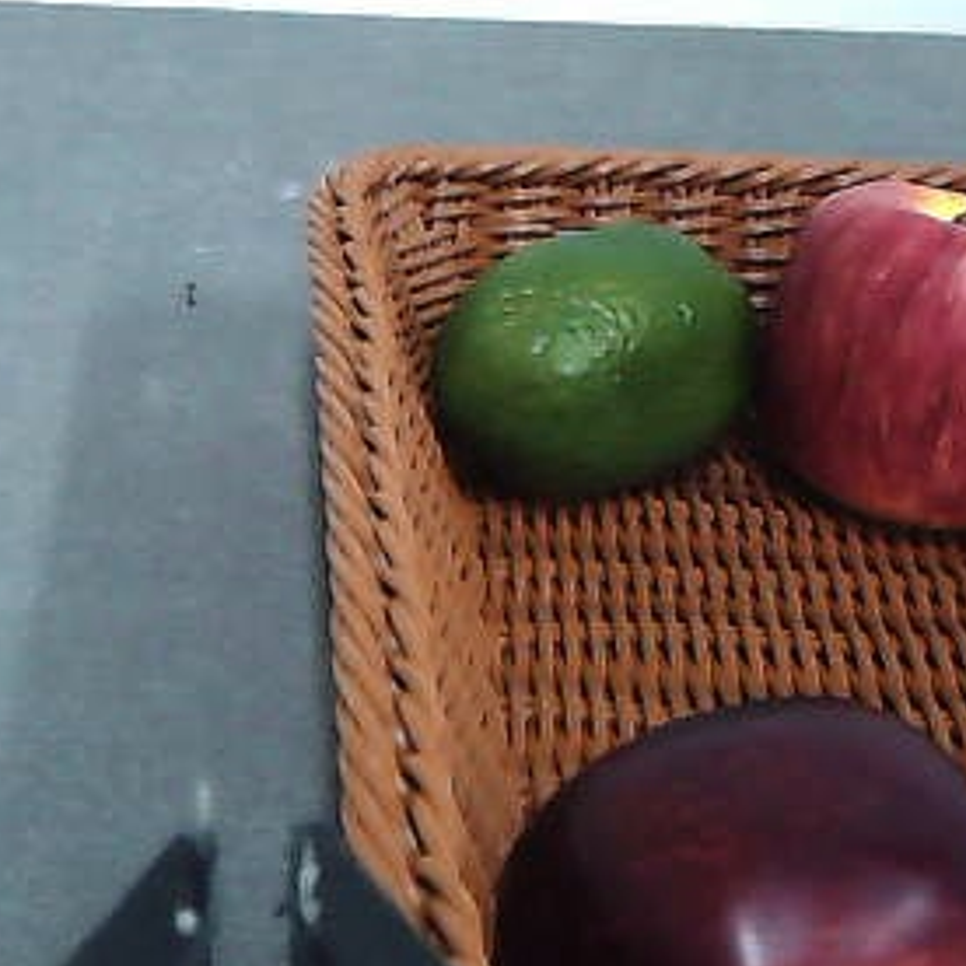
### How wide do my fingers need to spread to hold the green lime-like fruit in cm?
approx. 7.2cm

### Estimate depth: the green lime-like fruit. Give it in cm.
approx. 32.9cm

